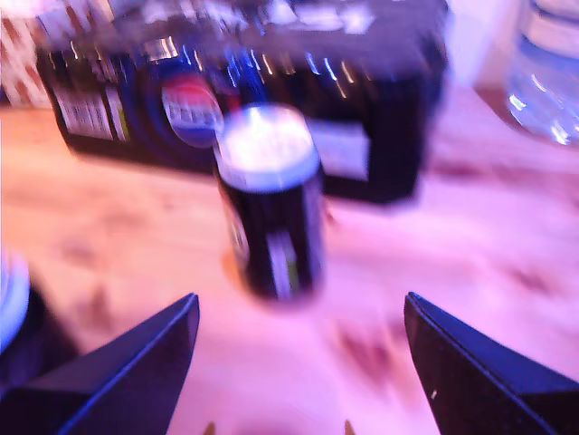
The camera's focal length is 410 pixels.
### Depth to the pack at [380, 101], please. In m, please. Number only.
0.312

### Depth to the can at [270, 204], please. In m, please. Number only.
0.233

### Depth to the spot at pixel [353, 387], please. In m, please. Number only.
0.245

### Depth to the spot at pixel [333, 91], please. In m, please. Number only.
0.320

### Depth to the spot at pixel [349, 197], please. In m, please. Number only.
0.368

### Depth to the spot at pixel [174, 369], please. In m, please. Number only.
0.110

